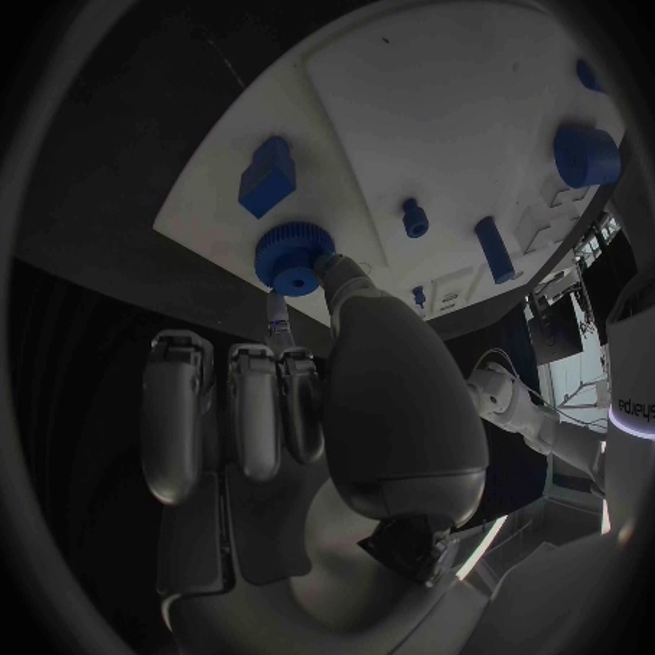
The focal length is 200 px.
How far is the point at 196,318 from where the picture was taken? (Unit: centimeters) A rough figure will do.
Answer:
21 centimeters
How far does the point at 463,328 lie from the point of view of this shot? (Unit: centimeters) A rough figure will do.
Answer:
51 centimeters
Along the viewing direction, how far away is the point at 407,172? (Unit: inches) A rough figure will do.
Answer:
3 inches
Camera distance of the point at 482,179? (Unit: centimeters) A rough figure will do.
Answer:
8 centimeters
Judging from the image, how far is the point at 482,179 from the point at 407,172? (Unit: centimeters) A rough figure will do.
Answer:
5 centimeters
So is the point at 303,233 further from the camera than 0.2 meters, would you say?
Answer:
no
